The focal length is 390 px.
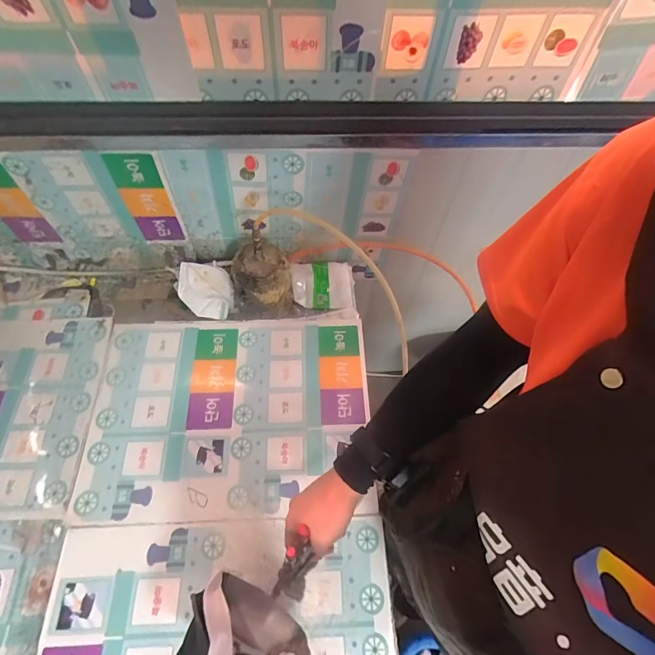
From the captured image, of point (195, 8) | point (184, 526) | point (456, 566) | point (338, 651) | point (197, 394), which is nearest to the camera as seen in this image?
point (456, 566)

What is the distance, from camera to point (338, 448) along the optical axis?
0.731 meters

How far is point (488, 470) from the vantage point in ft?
1.118

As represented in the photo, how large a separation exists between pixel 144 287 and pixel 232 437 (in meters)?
0.415

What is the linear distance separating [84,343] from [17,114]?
0.425 meters

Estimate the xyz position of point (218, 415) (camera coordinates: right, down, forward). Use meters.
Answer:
(-0.213, 0.172, 0.758)

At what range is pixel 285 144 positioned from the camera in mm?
672

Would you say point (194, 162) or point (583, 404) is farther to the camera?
point (194, 162)

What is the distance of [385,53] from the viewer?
55.9 centimetres

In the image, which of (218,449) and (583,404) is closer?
(583,404)

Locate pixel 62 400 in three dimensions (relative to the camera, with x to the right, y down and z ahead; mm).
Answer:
(-523, 144, 768)

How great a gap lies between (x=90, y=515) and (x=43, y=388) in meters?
0.281

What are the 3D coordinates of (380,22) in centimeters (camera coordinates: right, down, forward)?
(7.1, -40.8, 51.9)

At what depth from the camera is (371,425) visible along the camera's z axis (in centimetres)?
51.8

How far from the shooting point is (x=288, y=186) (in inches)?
29.42

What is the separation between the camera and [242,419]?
0.756m

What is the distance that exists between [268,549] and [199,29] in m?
0.788

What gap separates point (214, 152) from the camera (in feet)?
2.214

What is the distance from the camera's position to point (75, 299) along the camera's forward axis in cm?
86.4

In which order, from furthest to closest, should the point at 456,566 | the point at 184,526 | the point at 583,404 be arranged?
the point at 184,526
the point at 456,566
the point at 583,404

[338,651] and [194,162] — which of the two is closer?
[338,651]

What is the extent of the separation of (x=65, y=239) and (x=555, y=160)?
3.302 ft

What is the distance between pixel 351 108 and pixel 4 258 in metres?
0.823
